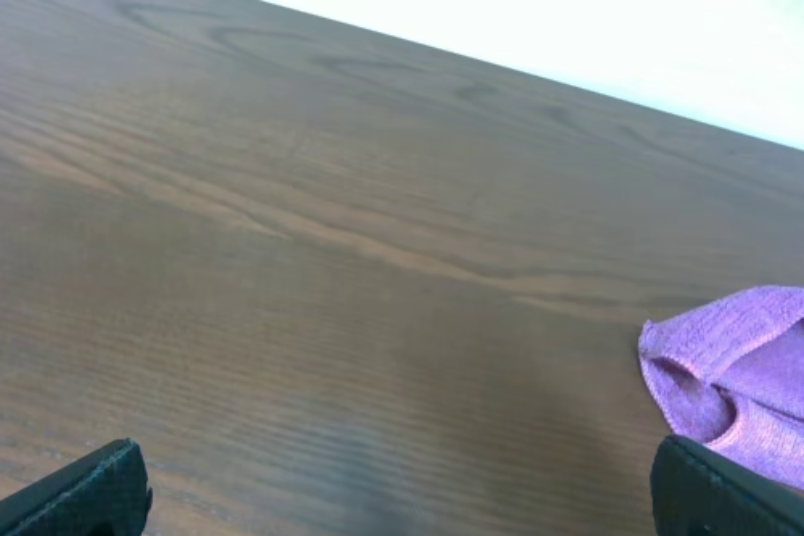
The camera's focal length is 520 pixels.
To be level with the purple cloth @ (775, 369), the gripper must still advance 16.4 centimetres.
From the hand's current position, the purple cloth is to the right.
